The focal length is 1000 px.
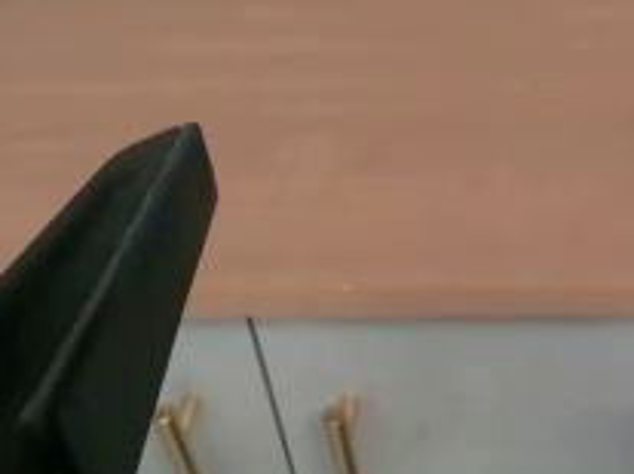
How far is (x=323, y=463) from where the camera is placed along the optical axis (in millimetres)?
550

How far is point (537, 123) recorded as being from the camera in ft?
1.64

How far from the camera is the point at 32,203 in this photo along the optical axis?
500 millimetres

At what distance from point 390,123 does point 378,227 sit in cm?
8.1

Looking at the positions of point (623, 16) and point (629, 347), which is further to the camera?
point (623, 16)

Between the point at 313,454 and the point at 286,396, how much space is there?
55mm

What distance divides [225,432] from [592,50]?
28.7 centimetres

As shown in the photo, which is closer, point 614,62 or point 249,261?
point 249,261

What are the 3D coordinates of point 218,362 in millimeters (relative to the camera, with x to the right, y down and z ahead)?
(-43, 58, 487)

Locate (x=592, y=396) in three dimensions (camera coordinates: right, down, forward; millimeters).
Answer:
(135, 78, 475)

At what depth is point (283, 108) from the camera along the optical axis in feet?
1.76

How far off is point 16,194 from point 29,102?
3.15 inches

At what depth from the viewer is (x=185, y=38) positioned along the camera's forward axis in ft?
1.98

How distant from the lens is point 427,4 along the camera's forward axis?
23.81 inches

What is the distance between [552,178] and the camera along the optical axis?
0.47 meters

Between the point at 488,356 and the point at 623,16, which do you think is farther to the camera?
the point at 623,16

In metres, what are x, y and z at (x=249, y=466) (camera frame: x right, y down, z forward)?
(-0.033, 0.124, 0.560)

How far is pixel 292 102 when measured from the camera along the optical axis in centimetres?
54.0

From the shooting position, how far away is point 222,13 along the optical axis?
620 mm

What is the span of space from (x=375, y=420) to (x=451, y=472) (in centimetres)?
6.2

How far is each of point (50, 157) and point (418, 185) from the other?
186 mm
